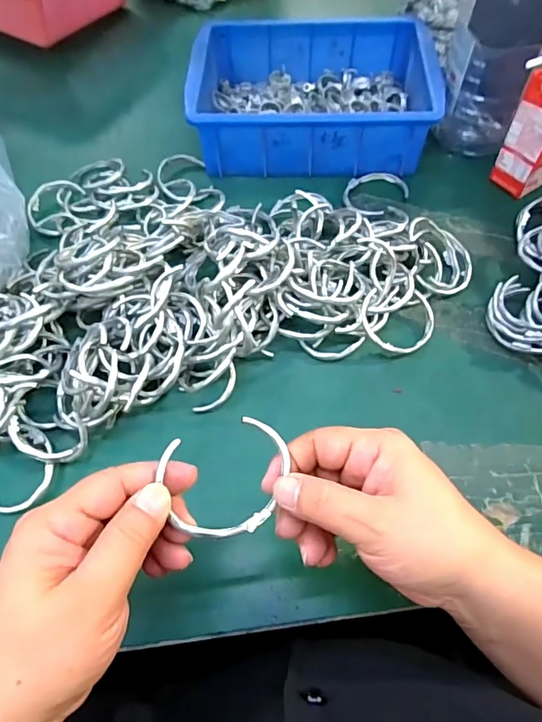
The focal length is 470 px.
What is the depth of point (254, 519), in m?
0.23
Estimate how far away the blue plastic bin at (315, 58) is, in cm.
50.8
